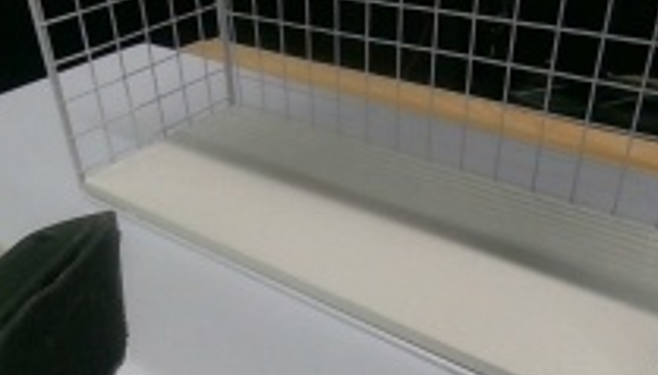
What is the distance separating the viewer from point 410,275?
0.369 m

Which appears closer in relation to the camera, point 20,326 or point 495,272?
point 20,326

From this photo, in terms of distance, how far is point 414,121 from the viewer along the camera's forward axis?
0.549 meters

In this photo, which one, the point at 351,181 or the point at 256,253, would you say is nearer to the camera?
the point at 256,253

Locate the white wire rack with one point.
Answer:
[480,48]

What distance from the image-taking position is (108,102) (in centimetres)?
60.9

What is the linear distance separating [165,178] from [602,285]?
0.943 feet

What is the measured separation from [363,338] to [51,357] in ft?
0.922

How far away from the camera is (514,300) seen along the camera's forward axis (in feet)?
1.144

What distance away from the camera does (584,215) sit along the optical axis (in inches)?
16.29

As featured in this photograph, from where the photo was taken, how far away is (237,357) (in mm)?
338

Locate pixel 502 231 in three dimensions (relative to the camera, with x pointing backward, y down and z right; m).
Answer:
(-0.403, 0.026, 0.102)

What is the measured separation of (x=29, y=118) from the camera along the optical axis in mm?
598

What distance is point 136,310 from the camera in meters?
0.373

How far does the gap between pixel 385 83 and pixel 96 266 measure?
21.73 inches

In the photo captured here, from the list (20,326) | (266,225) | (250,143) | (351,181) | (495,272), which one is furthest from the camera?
(250,143)

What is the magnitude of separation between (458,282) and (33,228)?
276 millimetres

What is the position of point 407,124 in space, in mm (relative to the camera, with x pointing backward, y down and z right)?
(-545, -49, 62)
